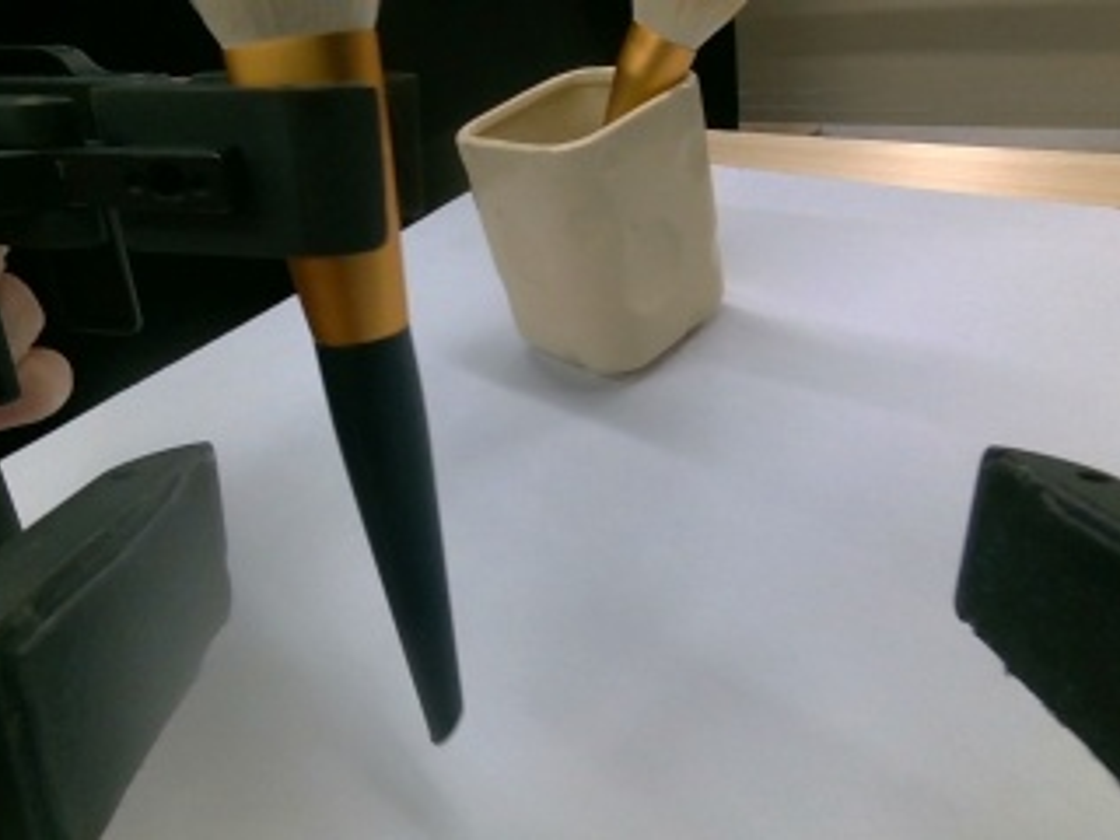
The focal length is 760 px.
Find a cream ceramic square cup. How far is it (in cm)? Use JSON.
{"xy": [596, 204], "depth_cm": 28.3}
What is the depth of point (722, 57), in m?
1.220
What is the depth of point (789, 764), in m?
0.190
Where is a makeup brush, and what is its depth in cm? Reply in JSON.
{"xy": [295, 43], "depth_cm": 10.0}
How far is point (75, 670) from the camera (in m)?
0.062
